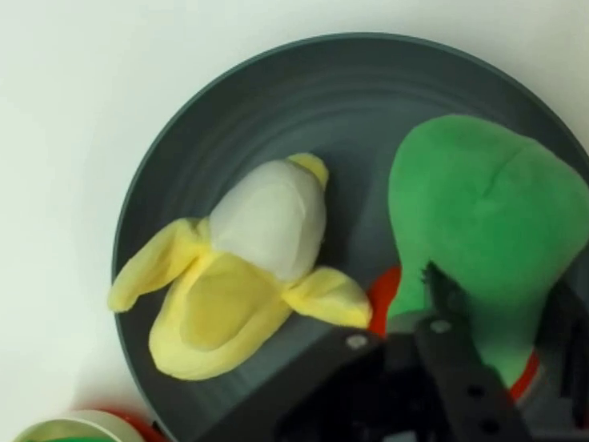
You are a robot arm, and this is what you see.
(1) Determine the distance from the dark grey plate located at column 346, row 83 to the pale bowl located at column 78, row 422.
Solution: 22.7 centimetres
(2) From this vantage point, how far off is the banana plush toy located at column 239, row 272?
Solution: 26.2 centimetres
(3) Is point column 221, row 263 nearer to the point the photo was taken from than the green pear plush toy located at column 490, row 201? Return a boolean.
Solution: false
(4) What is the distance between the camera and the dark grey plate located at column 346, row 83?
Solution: 29.3 centimetres
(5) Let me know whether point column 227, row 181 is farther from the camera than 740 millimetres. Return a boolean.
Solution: false
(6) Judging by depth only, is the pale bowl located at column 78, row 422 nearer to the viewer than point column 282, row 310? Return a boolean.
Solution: false
